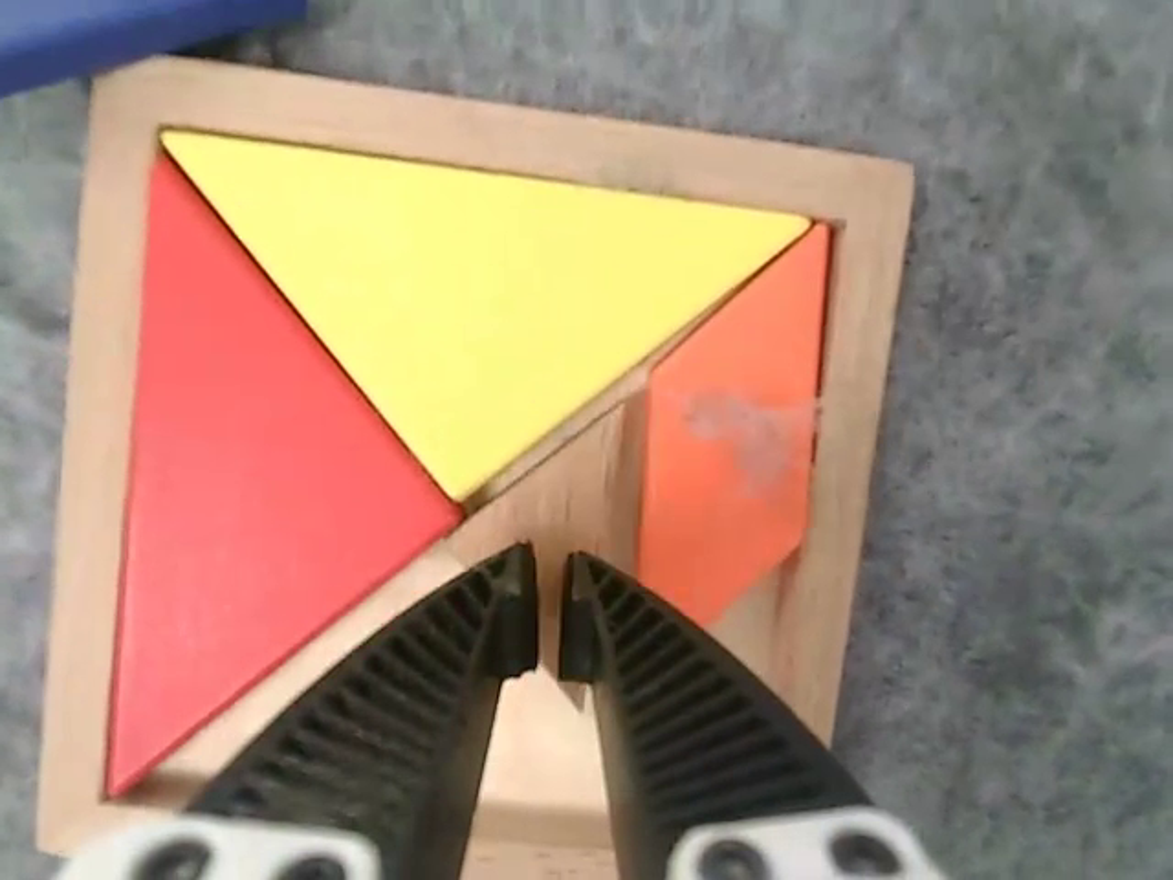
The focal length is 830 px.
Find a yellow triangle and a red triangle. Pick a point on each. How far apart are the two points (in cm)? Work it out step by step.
Yellow triangle: at (477, 294), depth ≈ 12.6 cm
Red triangle: at (239, 475), depth ≈ 12.5 cm
Difference in the image plane ≈ 4.5 cm
Depth difference = 12.6 − 12.5 = 0.1 cm
Total distance = √(difference in the image plane² + depth difference²) = √(4.5² + 0.1²) = 4.5 cm
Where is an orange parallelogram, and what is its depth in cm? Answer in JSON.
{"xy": [734, 459], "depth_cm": 12.9}
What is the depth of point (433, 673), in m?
0.098
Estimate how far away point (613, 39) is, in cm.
13.0
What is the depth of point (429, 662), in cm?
9.9
